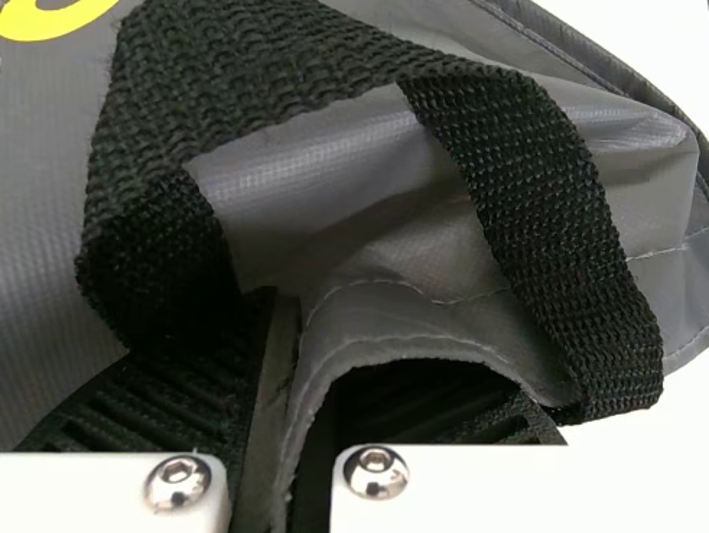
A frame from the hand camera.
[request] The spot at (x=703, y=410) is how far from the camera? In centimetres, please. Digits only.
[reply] 45.2
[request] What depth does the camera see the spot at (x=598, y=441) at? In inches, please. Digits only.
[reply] 16.1
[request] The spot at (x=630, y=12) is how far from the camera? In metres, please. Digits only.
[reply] 0.467
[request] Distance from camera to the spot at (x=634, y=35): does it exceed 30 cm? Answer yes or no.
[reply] Yes.
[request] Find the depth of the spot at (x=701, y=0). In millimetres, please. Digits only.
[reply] 505
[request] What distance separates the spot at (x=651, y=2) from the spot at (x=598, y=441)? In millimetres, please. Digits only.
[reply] 370
